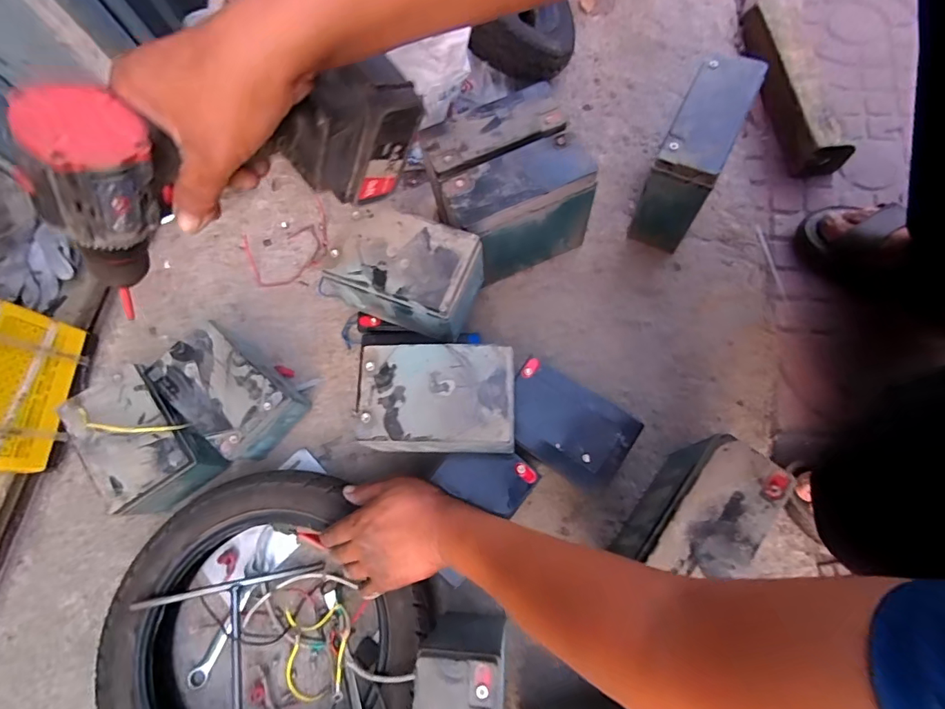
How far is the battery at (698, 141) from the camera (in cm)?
62.1
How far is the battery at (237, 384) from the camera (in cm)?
58.4
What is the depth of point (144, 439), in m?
0.516
